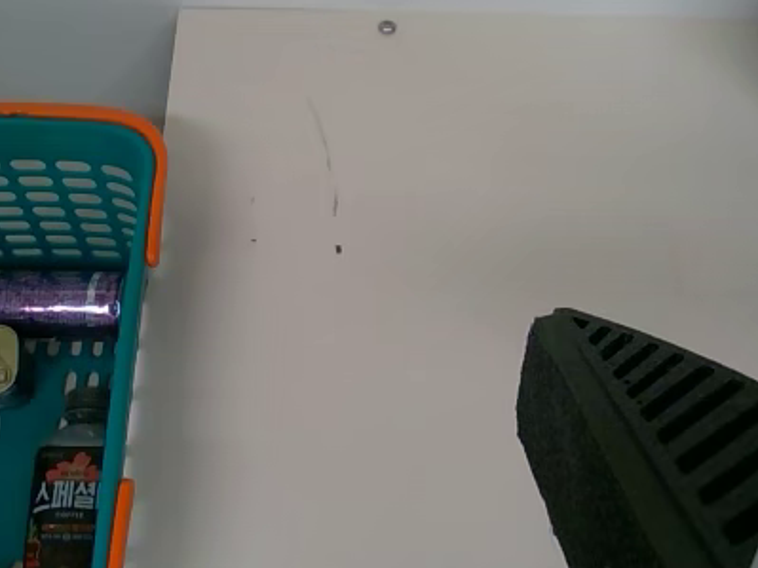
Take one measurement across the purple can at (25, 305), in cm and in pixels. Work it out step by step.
Real size: about 4.8 cm
Opposite edges: (25, 272), (25, 333)
Apparent size = 333 - 272 = 61 px
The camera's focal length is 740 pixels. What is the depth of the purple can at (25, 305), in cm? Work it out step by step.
Depth = focal length * real size / apparent size = 740 * 4.8 / 61 = 58.2 cm
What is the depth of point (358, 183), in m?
0.526
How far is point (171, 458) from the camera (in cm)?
43.7
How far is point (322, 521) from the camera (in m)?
0.421
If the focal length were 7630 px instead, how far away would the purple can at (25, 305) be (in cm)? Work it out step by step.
Depth = focal length * real size / apparent size = 7630 * 4.8 / 61 = 600.4 cm
